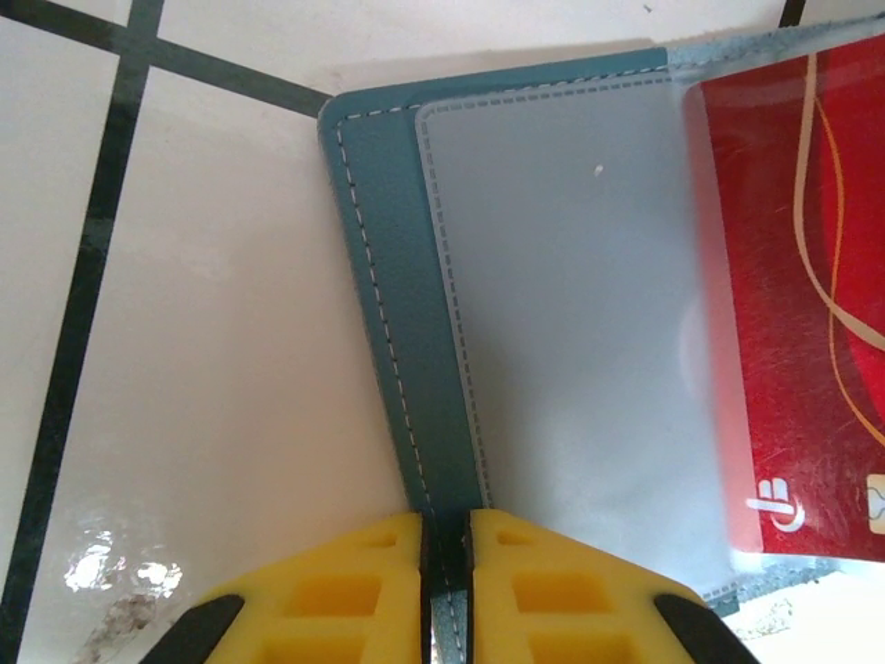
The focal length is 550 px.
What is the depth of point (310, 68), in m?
0.081
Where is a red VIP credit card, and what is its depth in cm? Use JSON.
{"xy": [797, 125], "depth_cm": 8.9}
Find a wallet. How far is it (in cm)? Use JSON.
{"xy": [527, 208], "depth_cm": 8.9}
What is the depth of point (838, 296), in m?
0.091
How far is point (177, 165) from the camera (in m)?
0.079
